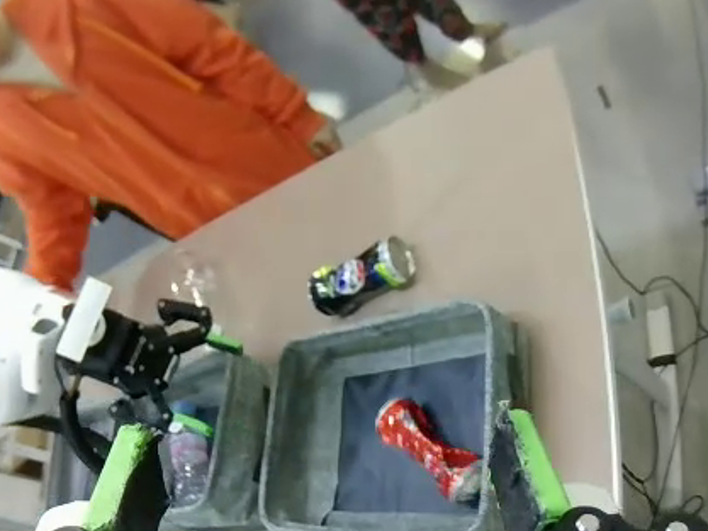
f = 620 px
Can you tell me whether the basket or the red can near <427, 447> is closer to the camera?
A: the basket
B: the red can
B
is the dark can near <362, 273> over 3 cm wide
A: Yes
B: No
A
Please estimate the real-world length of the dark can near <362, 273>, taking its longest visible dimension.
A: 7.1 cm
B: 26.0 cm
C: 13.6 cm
C
